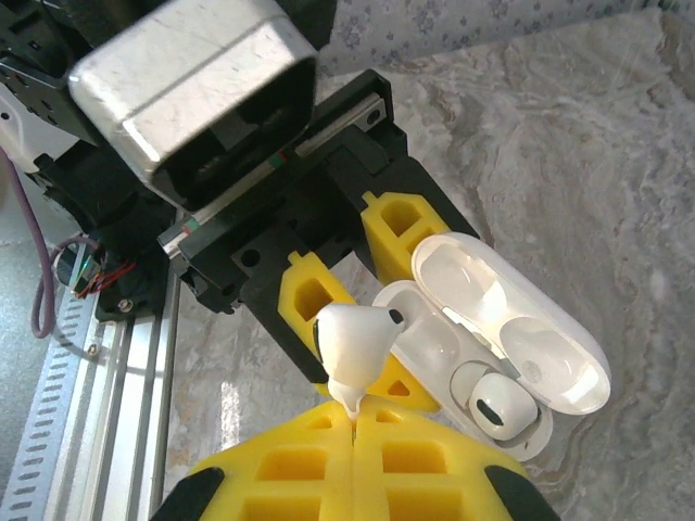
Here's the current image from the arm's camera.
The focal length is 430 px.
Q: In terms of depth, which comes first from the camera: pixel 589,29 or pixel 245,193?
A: pixel 245,193
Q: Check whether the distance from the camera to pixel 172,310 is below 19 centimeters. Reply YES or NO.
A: NO
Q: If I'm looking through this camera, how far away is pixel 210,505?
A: roughly 5.5 centimeters
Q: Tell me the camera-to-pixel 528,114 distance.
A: roughly 52.4 centimeters
